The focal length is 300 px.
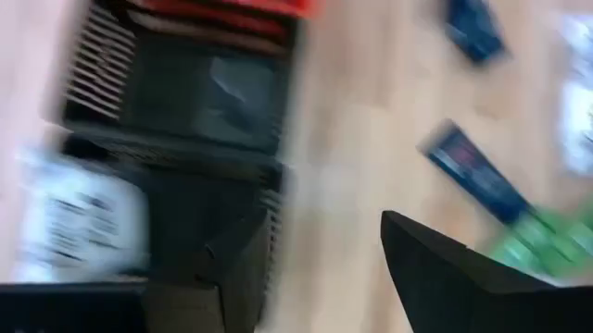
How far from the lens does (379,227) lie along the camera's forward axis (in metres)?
0.27

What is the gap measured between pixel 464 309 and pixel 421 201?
9.09 inches

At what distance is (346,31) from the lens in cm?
28.1

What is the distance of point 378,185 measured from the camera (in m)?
0.27

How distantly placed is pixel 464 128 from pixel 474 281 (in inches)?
10.67

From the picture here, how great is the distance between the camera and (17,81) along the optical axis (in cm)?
23.7

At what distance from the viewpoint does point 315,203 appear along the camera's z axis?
0.867ft

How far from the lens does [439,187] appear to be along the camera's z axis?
0.925ft

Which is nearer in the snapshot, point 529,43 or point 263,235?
point 263,235

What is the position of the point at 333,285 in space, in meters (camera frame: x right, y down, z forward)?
(0.030, 0.101, 0.261)

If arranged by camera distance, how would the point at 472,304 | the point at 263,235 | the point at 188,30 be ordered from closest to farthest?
the point at 472,304 → the point at 263,235 → the point at 188,30

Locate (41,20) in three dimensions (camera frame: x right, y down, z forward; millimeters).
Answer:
(-211, -122, 243)

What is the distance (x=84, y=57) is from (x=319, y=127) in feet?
0.61

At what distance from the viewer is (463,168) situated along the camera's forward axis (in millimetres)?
274

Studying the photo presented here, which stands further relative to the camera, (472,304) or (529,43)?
(529,43)

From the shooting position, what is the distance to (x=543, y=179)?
0.30m

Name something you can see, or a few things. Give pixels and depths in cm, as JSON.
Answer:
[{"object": "tube", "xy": [473, 176], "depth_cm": 27.1}, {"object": "end black basket", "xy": [190, 208], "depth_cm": 24.7}]

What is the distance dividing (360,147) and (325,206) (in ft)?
0.21
